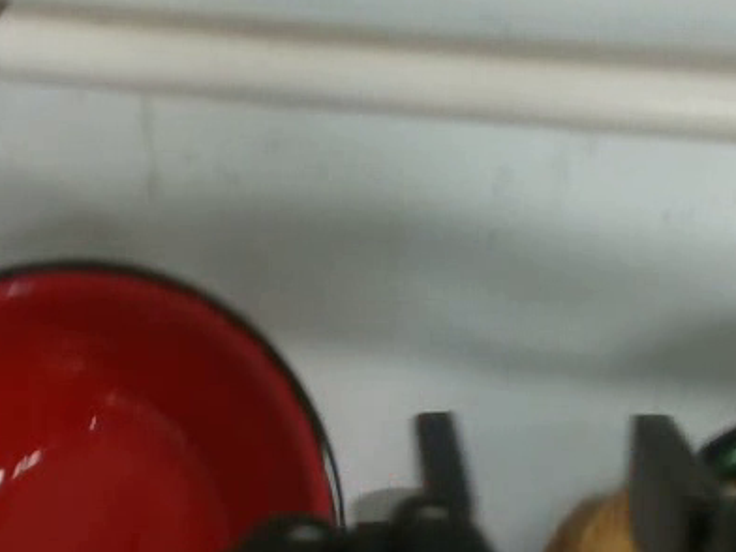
[request] Verify: the spot at pixel (551,470) has smaller depth from the camera than the spot at pixel (417,104). (yes/no)
[reply] No
[request] What's the depth to the empty red bowl at (40,494)? Roughly is fine. Tell me briefly.
[reply] I'd say 35 cm.
[request] Distance from camera to the spot at pixel (8,122): does it exceed 60 cm? (yes/no)
[reply] No
[request] Of the two, the spot at pixel (231,23) and the spot at pixel (53,295), which one is farther back? Tell me briefly.
[reply] The spot at pixel (53,295), it's more distant.
[request] The spot at pixel (560,440) from the spot at pixel (231,23), distance? Roughly is fine. Tell me briefly.
[reply] Straight line: 18 cm.
[request] i need the depth for the spot at pixel (370,402)
Roughly is fine. Tell me briefly.
[reply] About 36 cm.
